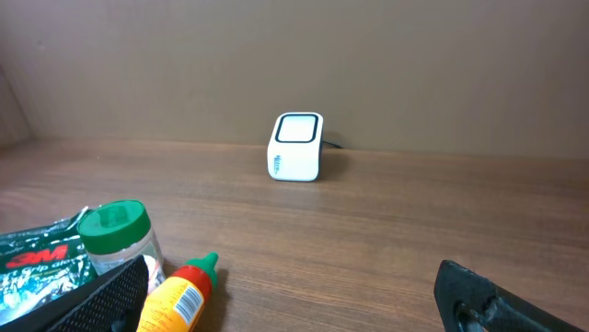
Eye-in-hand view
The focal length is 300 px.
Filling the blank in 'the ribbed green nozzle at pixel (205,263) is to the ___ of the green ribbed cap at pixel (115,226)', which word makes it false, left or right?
left

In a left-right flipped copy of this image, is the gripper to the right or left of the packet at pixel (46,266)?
left

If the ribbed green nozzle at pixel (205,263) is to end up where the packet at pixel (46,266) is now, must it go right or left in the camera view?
left

